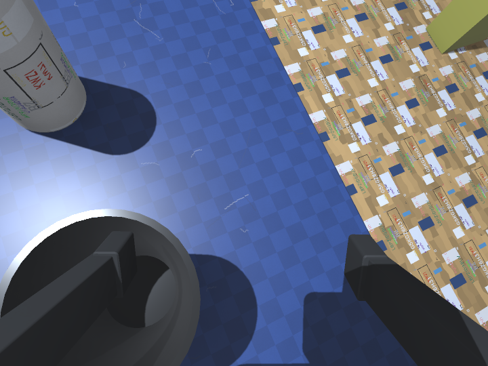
forward reach from the jaw tips to pixel x=323, y=152 ... 13.8cm
required lateral move for the cup near x=144, y=306 ... left
the cup near x=144, y=306 along-axis offset from the gripper tips ... 5.4cm
left or right from the fingertips to pixel x=323, y=152 ... right
remaining end effector advance to pixel x=300, y=251 ... 9.1cm
hand lateral shift for pixel x=300, y=251 ... right: 4.3cm
